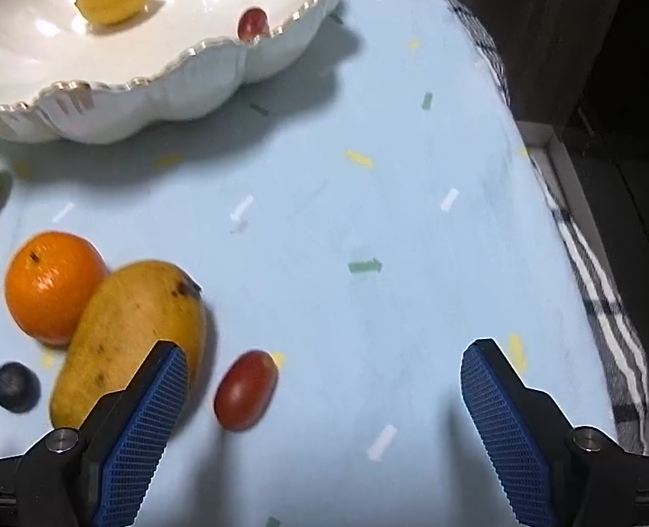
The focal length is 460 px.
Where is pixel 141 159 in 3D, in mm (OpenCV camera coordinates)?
(-97, -54, 228)

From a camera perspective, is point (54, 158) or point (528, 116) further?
point (528, 116)

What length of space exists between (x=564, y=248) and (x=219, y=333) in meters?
0.155

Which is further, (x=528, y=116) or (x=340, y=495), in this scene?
(x=528, y=116)

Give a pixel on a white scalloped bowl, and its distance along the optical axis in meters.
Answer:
(55, 97), 0.157 meters

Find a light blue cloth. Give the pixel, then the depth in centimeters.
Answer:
(317, 195), 21.3 centimeters

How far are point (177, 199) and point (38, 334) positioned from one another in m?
0.093

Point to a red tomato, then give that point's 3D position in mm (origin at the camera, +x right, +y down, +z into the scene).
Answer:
[245, 389], at (-27, 44, 155)

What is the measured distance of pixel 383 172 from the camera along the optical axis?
21.8 centimetres

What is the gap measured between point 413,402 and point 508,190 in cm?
11.3

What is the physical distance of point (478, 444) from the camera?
15.3 cm

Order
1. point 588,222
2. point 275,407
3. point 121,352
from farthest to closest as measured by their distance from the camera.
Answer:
1. point 588,222
2. point 275,407
3. point 121,352

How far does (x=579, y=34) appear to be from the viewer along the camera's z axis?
0.629 metres

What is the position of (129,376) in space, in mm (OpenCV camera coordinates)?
(-62, 37, 137)

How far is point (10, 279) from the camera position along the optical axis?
6.05 inches

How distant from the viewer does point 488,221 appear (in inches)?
7.93

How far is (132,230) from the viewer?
0.204 m

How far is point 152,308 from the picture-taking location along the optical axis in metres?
0.147

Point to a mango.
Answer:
[129,337]

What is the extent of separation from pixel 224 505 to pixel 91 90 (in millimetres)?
165

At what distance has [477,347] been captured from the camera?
109 millimetres
